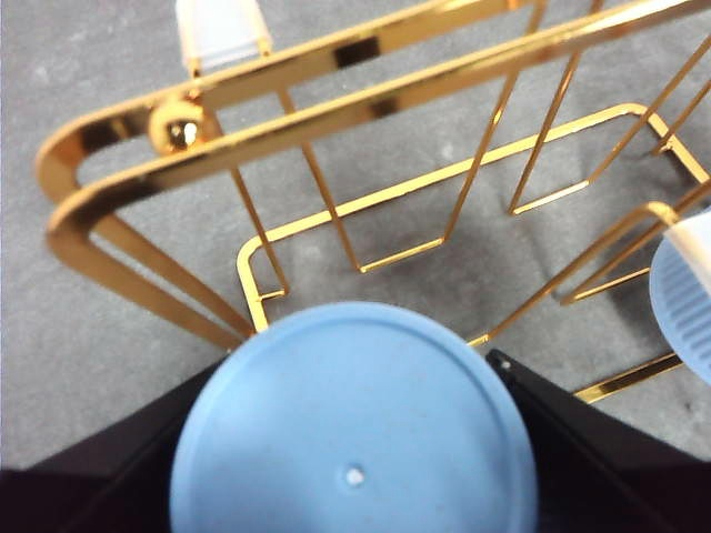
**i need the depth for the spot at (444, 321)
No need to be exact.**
around 24 cm

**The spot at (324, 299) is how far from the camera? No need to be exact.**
around 25 cm

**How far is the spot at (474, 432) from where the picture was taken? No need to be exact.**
around 8 cm

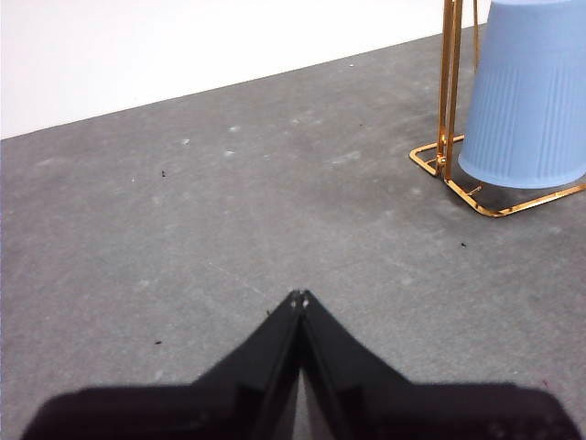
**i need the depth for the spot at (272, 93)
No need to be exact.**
around 64 cm

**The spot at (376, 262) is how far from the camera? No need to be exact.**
around 30 cm

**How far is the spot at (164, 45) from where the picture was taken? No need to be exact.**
around 67 cm

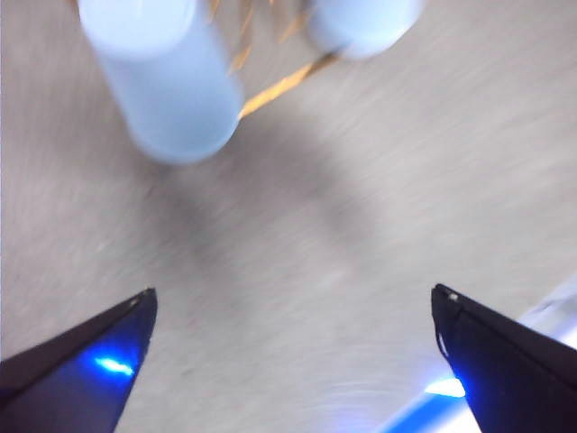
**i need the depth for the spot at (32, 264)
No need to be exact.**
around 33 cm

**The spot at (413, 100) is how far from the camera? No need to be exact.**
around 36 cm

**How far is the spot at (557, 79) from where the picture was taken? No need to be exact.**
around 37 cm

